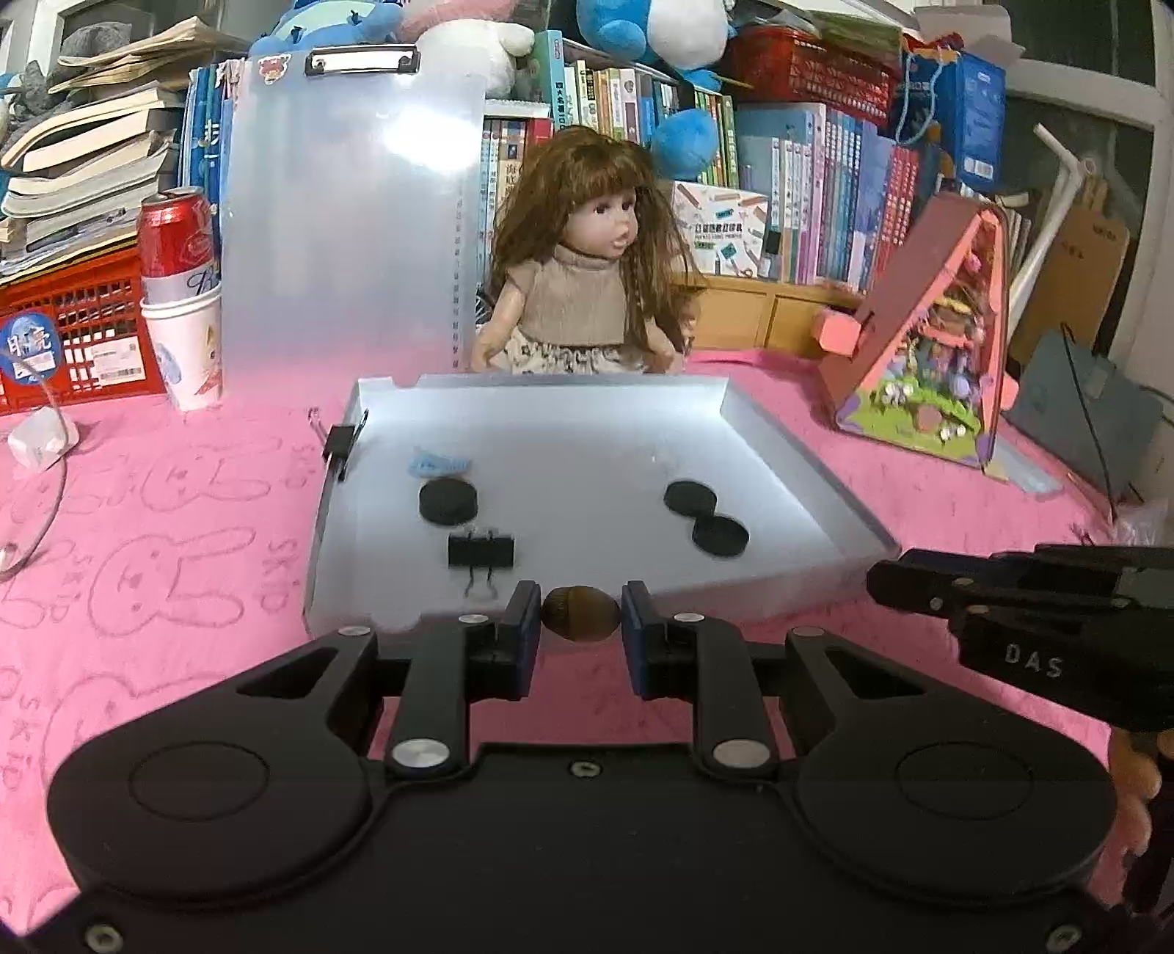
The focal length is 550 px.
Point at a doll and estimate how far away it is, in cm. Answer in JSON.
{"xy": [588, 257], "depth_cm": 43.3}
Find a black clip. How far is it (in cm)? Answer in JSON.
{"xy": [481, 551], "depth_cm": 26.8}
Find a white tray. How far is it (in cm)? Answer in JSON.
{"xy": [800, 470], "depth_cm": 36.5}
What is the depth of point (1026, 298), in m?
0.573
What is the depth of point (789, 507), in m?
0.357
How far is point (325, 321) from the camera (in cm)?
40.8
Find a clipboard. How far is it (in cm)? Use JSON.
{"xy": [353, 213], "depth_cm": 39.1}
